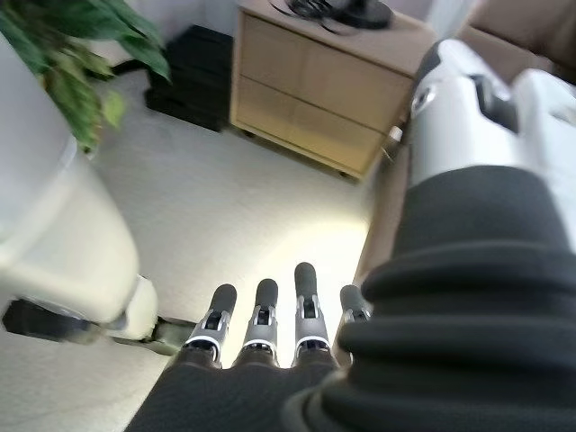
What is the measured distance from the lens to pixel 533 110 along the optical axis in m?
0.554

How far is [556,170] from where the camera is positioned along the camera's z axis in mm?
420

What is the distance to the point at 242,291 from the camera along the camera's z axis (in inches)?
24.29

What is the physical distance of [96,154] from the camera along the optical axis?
793 millimetres

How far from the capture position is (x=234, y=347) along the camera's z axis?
550 mm

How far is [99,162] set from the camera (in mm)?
776

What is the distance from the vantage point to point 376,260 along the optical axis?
0.463 m
